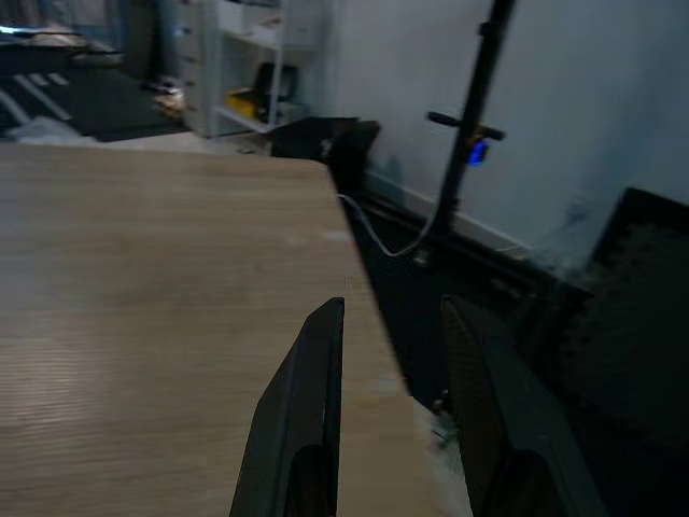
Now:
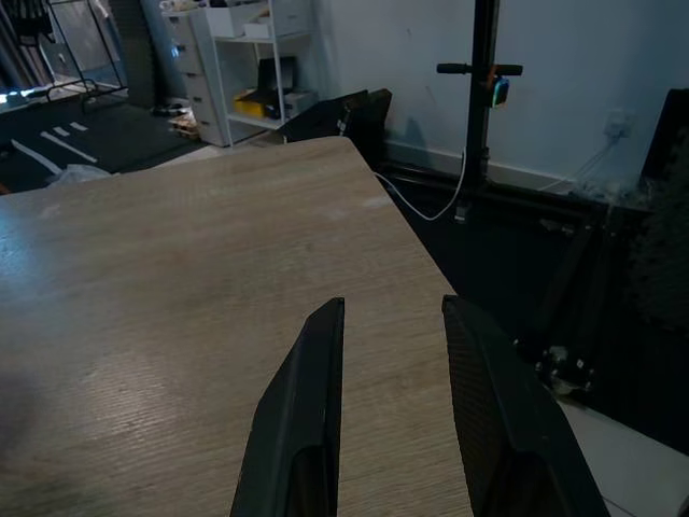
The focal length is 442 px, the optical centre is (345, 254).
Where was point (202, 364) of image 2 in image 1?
[119, 367]
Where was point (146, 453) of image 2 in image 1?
[32, 453]
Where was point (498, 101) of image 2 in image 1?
[477, 160]
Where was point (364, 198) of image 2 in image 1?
[325, 230]
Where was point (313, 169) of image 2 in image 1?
[283, 189]
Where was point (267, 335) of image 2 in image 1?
[193, 349]
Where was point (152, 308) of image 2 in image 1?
[82, 296]
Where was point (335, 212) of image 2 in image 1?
[293, 238]
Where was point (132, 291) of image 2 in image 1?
[66, 273]
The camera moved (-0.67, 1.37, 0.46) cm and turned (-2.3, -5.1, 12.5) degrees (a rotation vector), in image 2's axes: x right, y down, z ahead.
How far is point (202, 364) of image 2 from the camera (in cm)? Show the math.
Same point in image 1: (119, 367)
Lens distortion: small
Without the rotation = (119, 367) rotated by (2.3, 5.1, -12.5) degrees = (194, 384)
Parallax in y = 384 − 364 = 20 px
Pixels from centre = 384 − 254 = 130 px
Depth = (focal length × move down − pixels from centre × move ahead) / parallax = (442 × 1.37 − 130 × 0.46) / 20 = (605.54 − 59.8) / 20 = 545.74 / 20 = 27.3 cm
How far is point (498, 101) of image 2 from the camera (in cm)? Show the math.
Same point in image 1: (477, 160)
Lens distortion: small
Without the rotation = (477, 160) rotated by (2.3, 5.1, -12.5) degrees = (496, 106)
Parallax in y = 106 − 101 = 5 px, too small to triangulate
Estimated depth ≈ 122.5 cm
